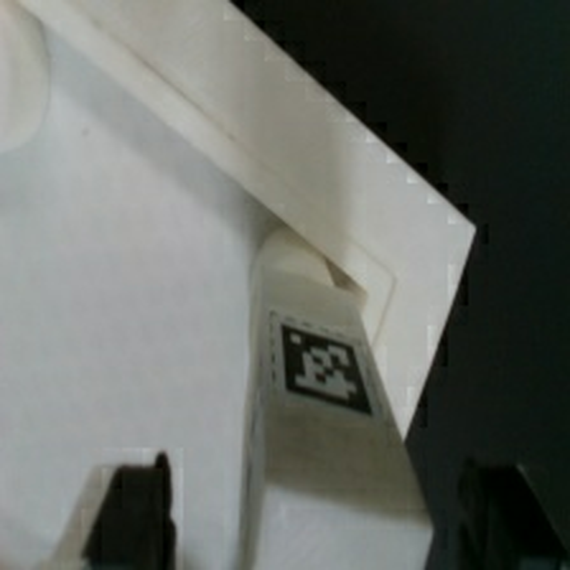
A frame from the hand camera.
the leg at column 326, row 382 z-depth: 3.6 inches
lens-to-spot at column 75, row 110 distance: 5.7 inches
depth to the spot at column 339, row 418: 3.4 inches
